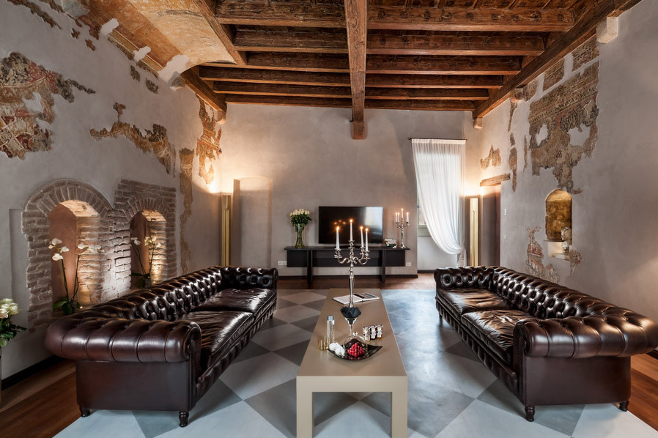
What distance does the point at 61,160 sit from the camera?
307 cm

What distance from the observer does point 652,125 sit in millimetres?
2726

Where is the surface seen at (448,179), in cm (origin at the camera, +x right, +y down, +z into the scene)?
(247, -82, 649)

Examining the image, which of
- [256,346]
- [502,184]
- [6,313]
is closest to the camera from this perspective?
[6,313]

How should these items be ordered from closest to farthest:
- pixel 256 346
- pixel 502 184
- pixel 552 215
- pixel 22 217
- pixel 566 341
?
pixel 566 341, pixel 22 217, pixel 256 346, pixel 552 215, pixel 502 184

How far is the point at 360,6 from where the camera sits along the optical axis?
2.94m

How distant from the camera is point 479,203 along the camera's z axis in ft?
21.1

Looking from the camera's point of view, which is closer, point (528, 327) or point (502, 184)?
point (528, 327)

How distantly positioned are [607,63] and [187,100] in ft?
18.3

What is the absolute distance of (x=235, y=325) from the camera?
289 cm

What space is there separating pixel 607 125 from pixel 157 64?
5.43 metres

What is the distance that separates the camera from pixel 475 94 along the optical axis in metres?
5.88

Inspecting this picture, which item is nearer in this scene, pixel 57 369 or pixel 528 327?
pixel 528 327

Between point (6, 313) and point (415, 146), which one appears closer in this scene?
point (6, 313)

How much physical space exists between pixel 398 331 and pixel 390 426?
1747mm

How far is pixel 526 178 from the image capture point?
4.84 metres

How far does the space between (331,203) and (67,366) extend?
465 cm

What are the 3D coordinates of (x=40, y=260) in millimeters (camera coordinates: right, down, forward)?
(-2346, 338, 2910)

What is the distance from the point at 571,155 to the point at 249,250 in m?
5.78

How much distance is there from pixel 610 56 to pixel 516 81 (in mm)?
1699

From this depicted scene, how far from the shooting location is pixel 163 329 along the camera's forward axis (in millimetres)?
2110

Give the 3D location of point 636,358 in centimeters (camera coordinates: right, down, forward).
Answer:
(287, 130, 280)

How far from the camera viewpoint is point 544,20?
3513mm
